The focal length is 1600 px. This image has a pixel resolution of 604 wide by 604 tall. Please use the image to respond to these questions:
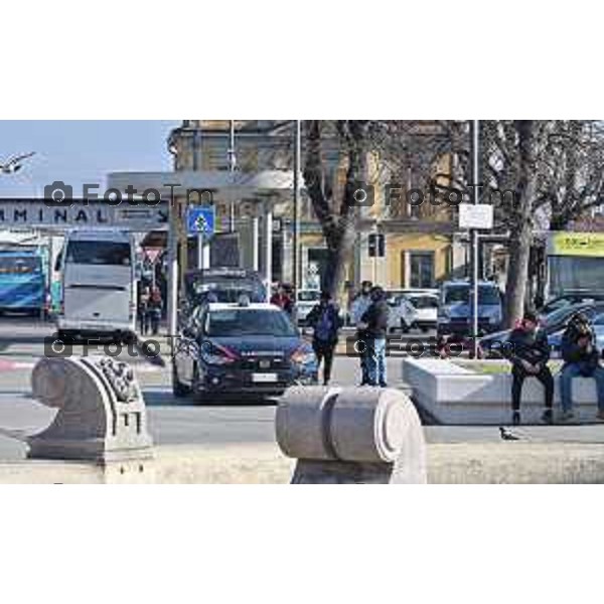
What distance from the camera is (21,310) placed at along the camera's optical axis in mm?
62438

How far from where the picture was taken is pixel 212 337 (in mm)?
23578

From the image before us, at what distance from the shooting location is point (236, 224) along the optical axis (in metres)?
44.4

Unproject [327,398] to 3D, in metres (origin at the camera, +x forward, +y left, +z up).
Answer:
(11.56, -0.19, -0.70)

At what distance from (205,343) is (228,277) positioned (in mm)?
16255

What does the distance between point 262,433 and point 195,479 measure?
5594 mm

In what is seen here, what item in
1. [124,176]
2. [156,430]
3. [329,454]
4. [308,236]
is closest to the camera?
[329,454]

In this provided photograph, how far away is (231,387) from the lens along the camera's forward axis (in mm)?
22766

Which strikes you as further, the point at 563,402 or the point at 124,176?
the point at 124,176

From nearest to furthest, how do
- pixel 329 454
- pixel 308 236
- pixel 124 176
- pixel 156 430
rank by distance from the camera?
pixel 329 454
pixel 156 430
pixel 124 176
pixel 308 236

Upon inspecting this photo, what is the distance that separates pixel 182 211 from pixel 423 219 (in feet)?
61.6

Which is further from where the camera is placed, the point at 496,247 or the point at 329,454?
the point at 496,247

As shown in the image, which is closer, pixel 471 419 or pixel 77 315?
pixel 471 419

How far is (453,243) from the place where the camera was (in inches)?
2274

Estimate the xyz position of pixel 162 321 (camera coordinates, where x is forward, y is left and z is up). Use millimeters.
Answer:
(49406, 4309, -607)

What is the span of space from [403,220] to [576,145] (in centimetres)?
1737

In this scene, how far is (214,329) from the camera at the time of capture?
78.8ft

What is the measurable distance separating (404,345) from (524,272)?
6.41 metres

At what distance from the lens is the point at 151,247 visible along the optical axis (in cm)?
4809

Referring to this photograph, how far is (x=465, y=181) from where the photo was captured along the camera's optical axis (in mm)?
41125

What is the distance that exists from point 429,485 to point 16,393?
41.7 feet

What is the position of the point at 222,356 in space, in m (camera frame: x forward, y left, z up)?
(22.95, 1.13, -0.79)

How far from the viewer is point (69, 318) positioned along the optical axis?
40.6 m
